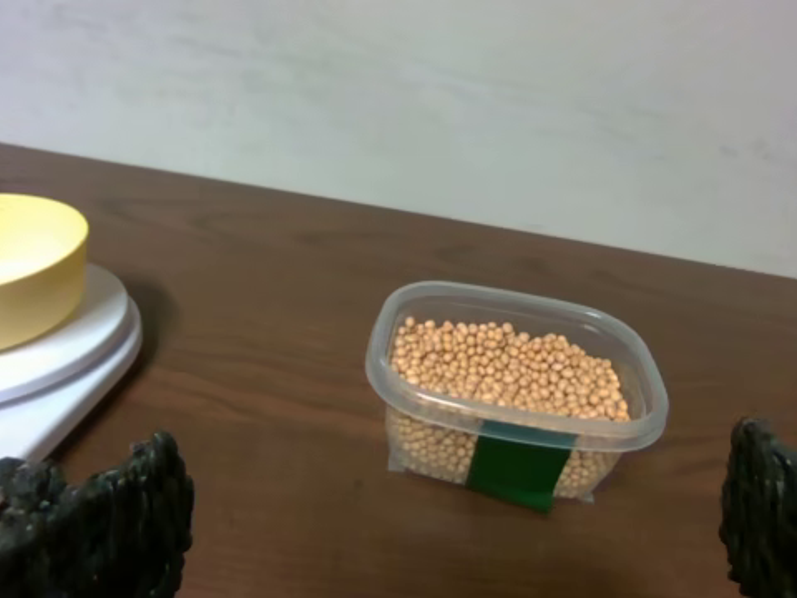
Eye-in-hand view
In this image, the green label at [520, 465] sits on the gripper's right.
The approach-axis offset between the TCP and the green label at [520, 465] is 14.4 cm.
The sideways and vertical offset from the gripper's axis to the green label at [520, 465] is 3.7 cm right and 12.3 cm down.
